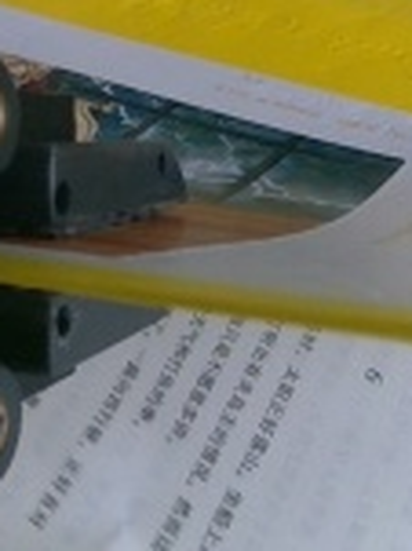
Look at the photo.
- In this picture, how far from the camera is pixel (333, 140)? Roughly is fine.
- Around 0.14 m.
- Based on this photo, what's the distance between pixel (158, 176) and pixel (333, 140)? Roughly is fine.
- The distance is about 0.05 m.
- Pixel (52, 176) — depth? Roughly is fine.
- Around 0.07 m.
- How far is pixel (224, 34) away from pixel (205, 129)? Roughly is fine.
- They're about 0.03 m apart.
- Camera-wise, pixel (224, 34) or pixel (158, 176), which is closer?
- Going with pixel (158, 176).
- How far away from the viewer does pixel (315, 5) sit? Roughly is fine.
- The camera is 0.16 m from pixel (315, 5).
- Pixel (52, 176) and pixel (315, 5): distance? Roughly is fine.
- Around 0.11 m, point to point.
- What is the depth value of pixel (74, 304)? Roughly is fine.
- Looks like 0.08 m.
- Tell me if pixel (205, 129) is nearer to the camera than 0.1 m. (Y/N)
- N
